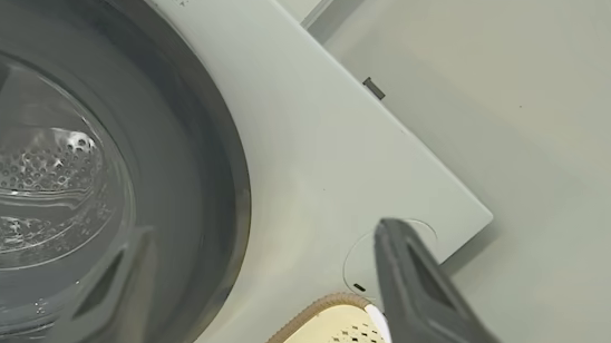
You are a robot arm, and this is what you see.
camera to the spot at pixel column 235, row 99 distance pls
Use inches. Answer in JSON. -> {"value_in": 17.7}
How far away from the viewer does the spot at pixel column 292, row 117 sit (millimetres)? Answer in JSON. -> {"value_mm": 474}
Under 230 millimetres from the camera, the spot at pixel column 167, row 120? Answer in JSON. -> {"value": false}
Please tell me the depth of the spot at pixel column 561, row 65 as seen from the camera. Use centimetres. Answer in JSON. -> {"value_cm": 69.4}
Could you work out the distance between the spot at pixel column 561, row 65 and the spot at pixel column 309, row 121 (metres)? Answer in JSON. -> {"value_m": 0.384}
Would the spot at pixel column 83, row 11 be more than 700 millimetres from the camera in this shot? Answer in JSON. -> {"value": false}
